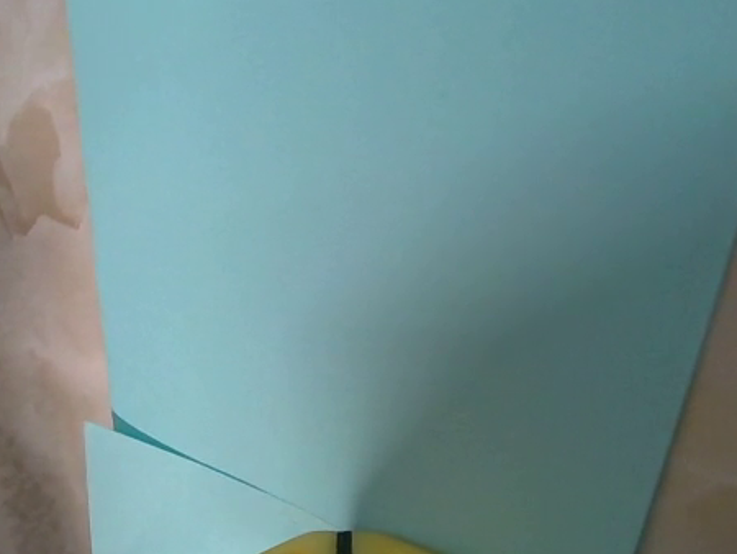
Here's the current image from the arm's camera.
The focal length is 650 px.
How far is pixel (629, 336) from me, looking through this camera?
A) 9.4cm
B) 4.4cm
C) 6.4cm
C
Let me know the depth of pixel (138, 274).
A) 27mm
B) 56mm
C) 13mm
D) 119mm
D
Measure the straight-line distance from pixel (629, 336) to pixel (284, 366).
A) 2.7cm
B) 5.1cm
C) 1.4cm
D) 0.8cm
B
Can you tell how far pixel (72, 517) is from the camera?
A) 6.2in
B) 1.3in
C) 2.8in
A
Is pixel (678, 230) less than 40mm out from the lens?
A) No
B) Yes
A
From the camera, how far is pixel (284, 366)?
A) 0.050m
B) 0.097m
B
